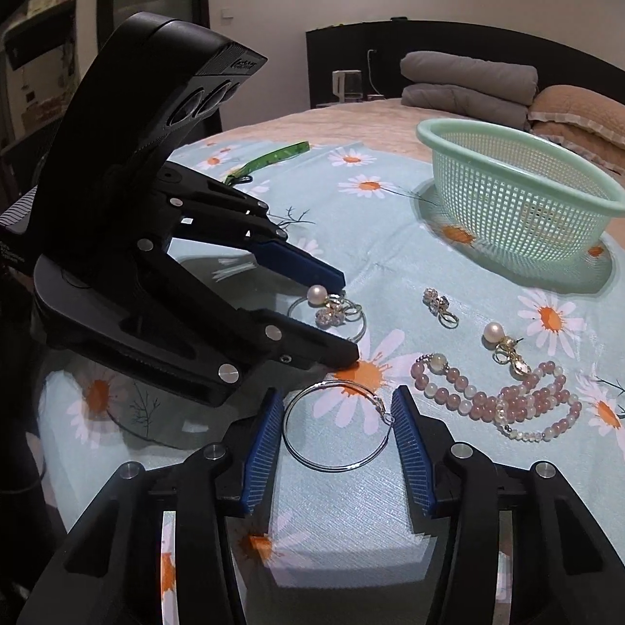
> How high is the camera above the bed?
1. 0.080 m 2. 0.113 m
2
